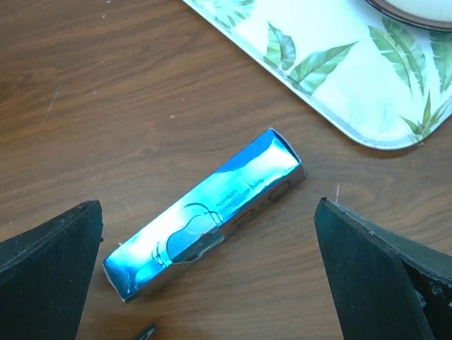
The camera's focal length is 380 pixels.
Prompt: Would the centre of the photo get closer to the tray @ (384, 78) if the tray @ (384, 78) were nudged slightly rightward?
A. no
B. yes
Response: A. no

Prompt: Would swinging the camera right bring the tray @ (384, 78) closer to the middle of the image?
A. no
B. yes
Response: B. yes

